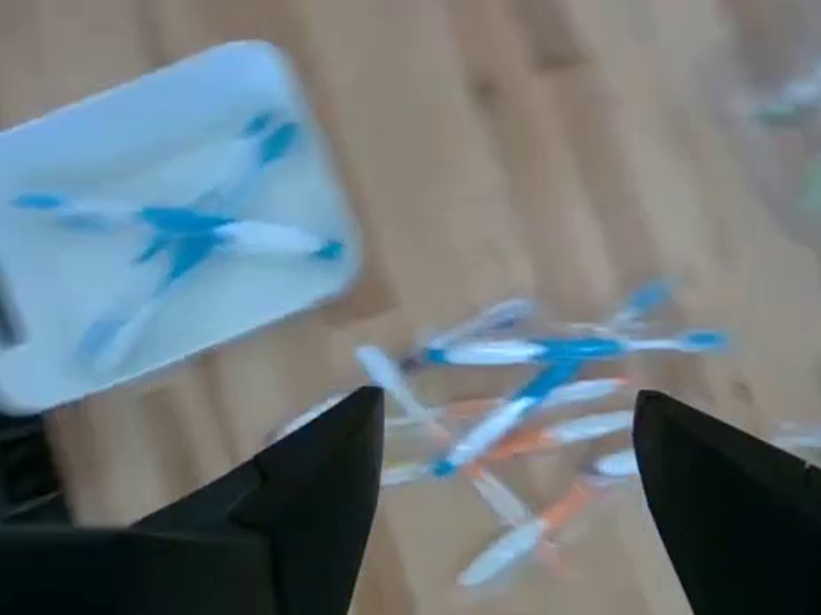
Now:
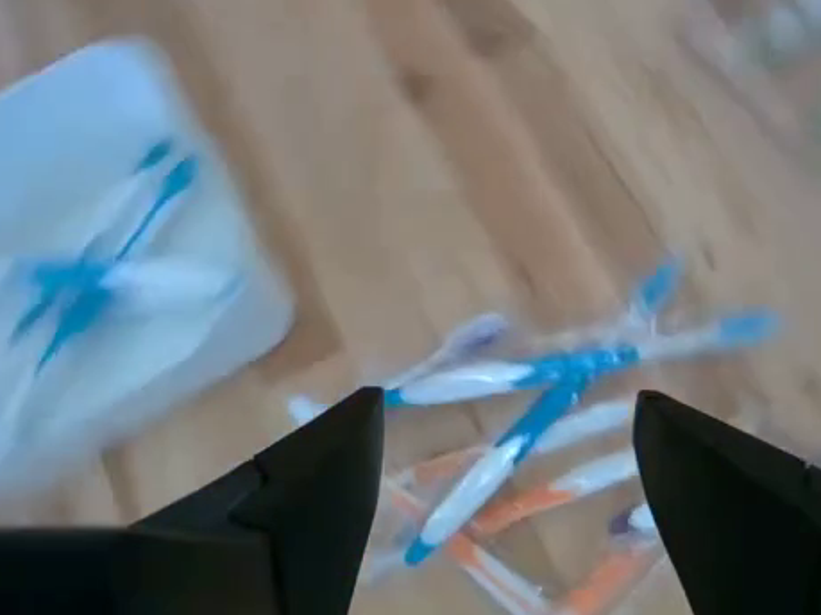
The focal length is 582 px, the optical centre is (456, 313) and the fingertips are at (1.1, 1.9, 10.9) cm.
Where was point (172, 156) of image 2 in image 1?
[272, 125]
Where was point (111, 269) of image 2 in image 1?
[224, 222]
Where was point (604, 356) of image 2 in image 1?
[598, 345]
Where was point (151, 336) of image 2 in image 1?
[253, 281]
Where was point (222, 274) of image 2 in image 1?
[319, 238]
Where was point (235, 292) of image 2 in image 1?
[329, 254]
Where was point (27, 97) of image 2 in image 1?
[171, 78]
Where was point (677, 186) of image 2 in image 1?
[676, 216]
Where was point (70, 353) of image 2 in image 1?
[184, 286]
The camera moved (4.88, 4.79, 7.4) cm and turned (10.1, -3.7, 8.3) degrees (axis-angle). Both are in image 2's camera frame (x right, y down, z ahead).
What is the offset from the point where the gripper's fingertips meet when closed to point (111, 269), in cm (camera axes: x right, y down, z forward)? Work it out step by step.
Match in image 1: (224, 222)
Lens distortion: small
With the camera's turn undone = (224, 222) rotated by (-10.1, 3.7, -8.3) degrees = (265, 357)
Parallax in x = 265 - 111 = 154 px
Pixels from centre = 265 - 456 = -191 px
Depth = (focal length * move right - pixels from centre * move ahead) / parallax = (582 * 4.88 - (-191) * 7.4) / 154 = (2840.16 - (-1413.4)) / 154 = 4253.56 / 154 = 27.6 cm
Right of the camera = (x - centre x) * depth / focal length = (111 - 456) * 27.6 / 582 = -16.4 cm
Down from the camera = (y - centre y) * depth / focal length = (269 - 313) * 27.6 / 582 = -2.1 cm
Offset = (right, down, depth) - fingertips = (-16.4, -2.1, 27.6) - (1.1, 1.9, 10.9) = (-17.5, -4.0, 16.7) cm
Is that point where the fingertips would close? no
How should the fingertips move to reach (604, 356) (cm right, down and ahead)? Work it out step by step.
Match in image 1: (598, 345)
Lens distortion: small
With the camera's turn undone = (598, 345) rotated by (-10.1, 3.7, -8.3) degrees = (653, 426)
Parallax in y = 426 - 356 = 70 px
Pixels from centre = 426 - 313 = 113 px
Depth = (focal length * move down - pixels from centre * move ahead) / parallax = (582 * 4.79 - 113 * 7.4) / 70 = (2787.78 - 836.2) / 70 = 1951.58 / 70 = 27.9 cm
Right of the camera = (x - centre x) * depth / focal length = (604 - 456) * 27.9 / 582 = 7.1 cm
Down from the camera = (y - centre y) * depth / focal length = (356 - 313) * 27.9 / 582 = 2.1 cm
Offset = (right, down, depth) - fingertips = (7.1, 2.1, 27.9) - (1.1, 1.9, 10.9) = (6.0, 0.2, 17.0) cm
Is that point where the fingertips would close? no
